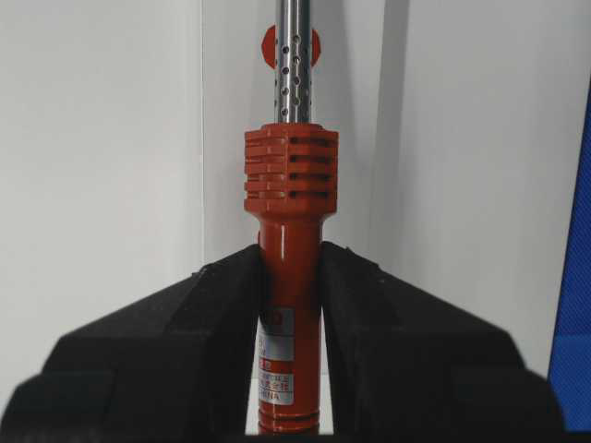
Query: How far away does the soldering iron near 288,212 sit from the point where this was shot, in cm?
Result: 14.8cm
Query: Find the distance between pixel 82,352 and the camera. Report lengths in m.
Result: 0.078m
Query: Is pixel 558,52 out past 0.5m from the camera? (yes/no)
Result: no
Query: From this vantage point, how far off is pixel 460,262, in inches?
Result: 9.1in
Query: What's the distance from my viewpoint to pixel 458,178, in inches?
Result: 8.7in
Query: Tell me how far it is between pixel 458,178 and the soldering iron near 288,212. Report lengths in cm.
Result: 9.7cm
